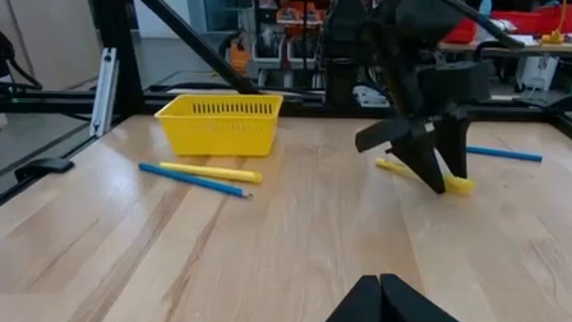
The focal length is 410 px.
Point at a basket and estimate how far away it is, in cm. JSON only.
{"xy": [220, 124], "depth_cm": 51.7}
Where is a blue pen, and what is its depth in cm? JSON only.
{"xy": [148, 168], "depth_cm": 50.0}
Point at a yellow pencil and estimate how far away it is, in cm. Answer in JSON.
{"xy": [230, 174], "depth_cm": 48.4}
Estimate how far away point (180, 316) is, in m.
0.292
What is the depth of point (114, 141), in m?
0.591
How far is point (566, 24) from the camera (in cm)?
230.0
